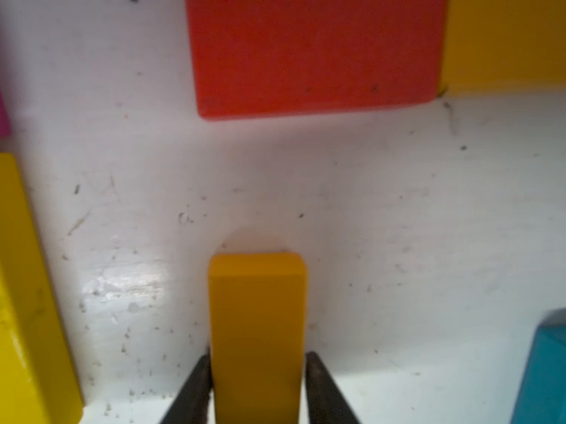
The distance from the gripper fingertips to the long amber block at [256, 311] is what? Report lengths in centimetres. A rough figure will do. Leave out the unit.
4
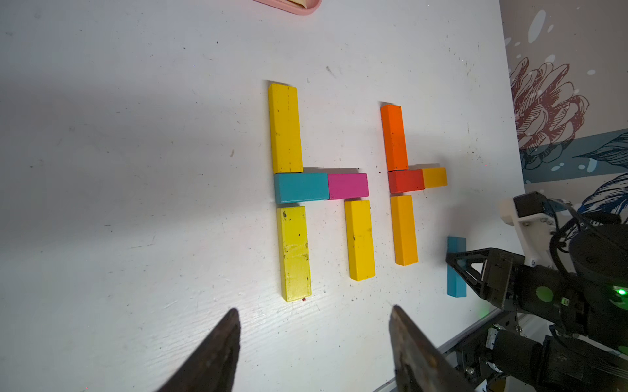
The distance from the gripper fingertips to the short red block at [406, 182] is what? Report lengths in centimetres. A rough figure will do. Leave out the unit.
26
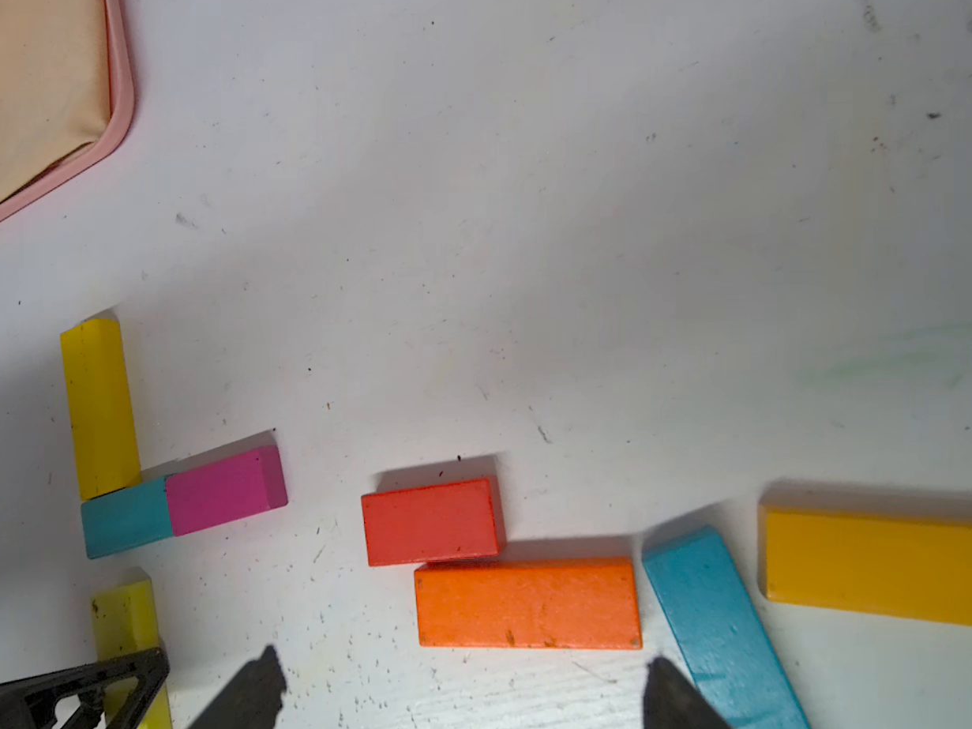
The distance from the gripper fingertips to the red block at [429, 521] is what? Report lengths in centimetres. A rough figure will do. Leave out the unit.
13
